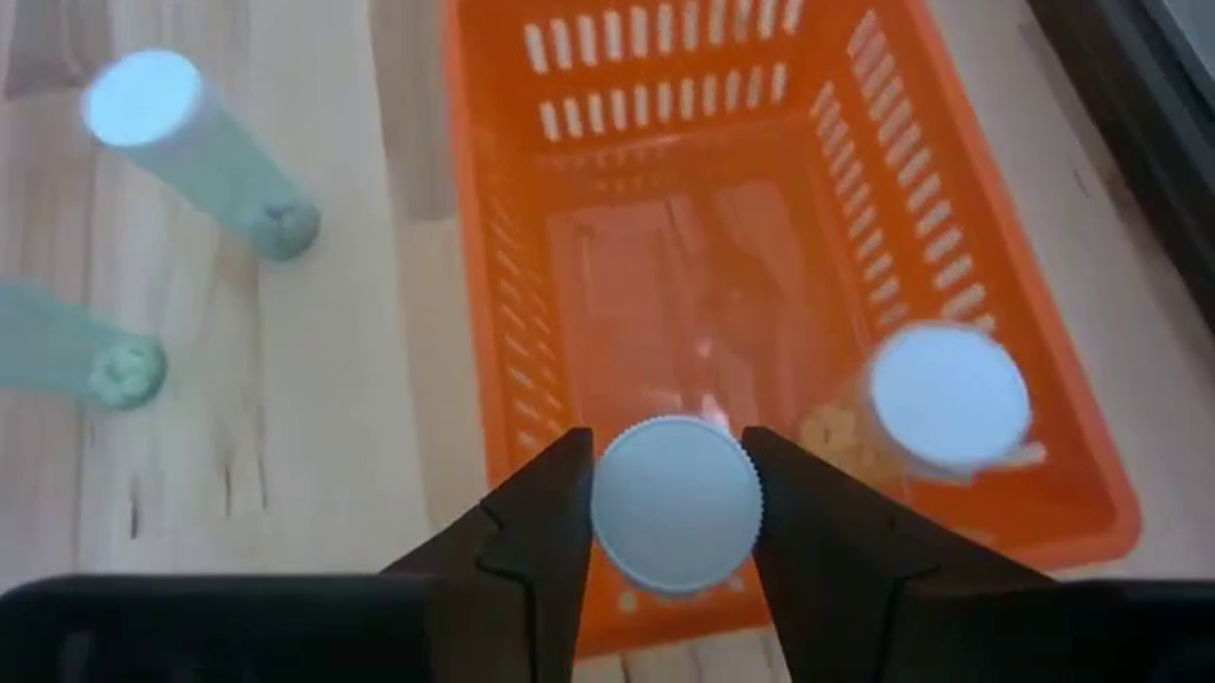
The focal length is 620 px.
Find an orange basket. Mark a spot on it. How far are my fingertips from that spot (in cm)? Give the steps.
Where the fingertips would meet: pixel (668, 448), depth ≈ 10.9 cm
Orange basket: pixel (735, 207), depth ≈ 19.0 cm
Forward = object depth − fingertip depth = 19.0 − 10.9 = 8.1 cm
Right of the fingertips ≈ 2.9 cm
Down from the fingertips ≈ -6.1 cm
Straight-line distance = √(forward² + right² + down²) = √(8.1² + 2.9² + (-6.1)²) = 10.5 cm
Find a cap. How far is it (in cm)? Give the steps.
Position in the image: (676, 496)
Edges: (676, 416), (676, 594)
Apparent size = 594 − 416 = 178 px
True size ≈ 2.5 cm
Distance = focal length × true size ÷ apparent size = 620 × 2.5 ÷ 178 = 8.7 cm
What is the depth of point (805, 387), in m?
0.172
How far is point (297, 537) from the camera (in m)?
0.168
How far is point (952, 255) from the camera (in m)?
0.141
